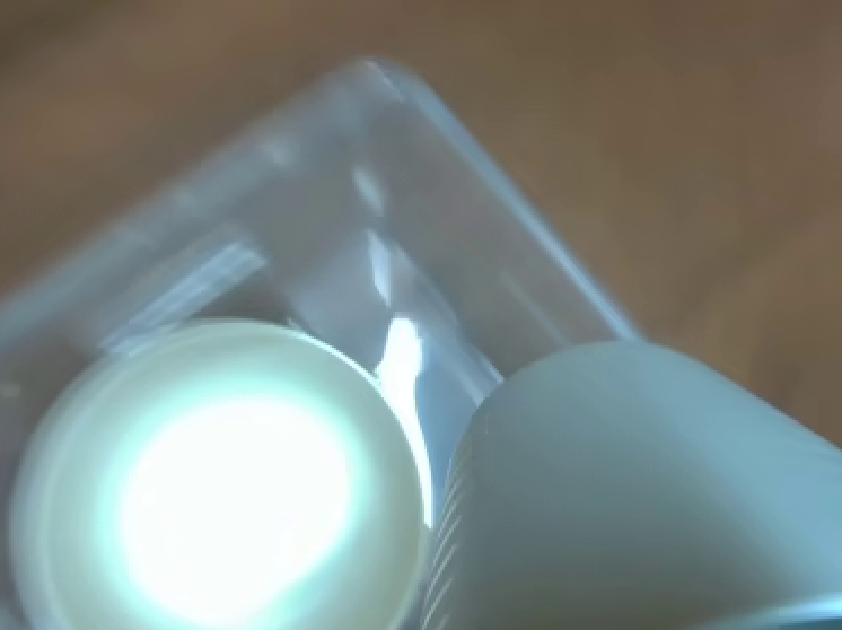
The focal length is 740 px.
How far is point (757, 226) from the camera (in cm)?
46.1
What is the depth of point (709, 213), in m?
0.461
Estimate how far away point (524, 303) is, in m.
0.441
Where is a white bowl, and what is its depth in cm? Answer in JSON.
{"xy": [220, 531], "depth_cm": 37.5}
